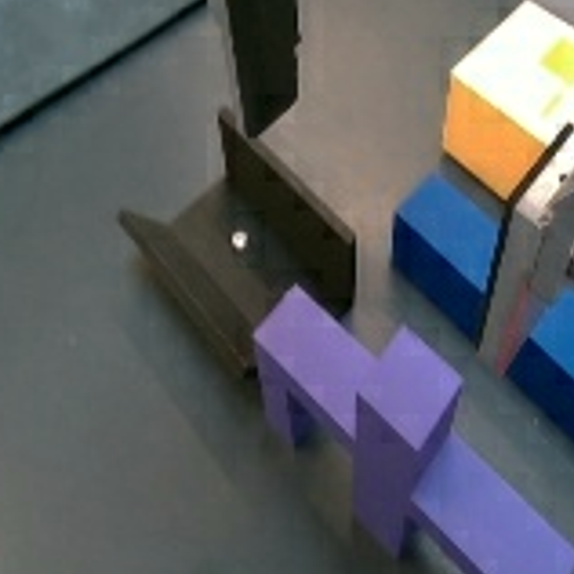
Checking: how far is the spot at pixel x=89, y=445 from my camera right now? No need to be exact. Spell it out. Answer: Thirty-two centimetres
How far off is the spot at pixel x=16, y=365 from the yellow board at x=524, y=89? No need to be exact. Spell it out. Answer: Thirty-four centimetres
How much distance separates the camera from the yellow board at x=524, y=89? No need to be exact. Spell it out. Answer: Thirty-six centimetres
Say the depth of the spot at pixel x=118, y=510. No need to be exact. Spell it out. Answer: Thirty centimetres
Estimate the camera's range to the spot at pixel x=16, y=365. No need to be exact. Spell it out. Answer: Thirty-five centimetres
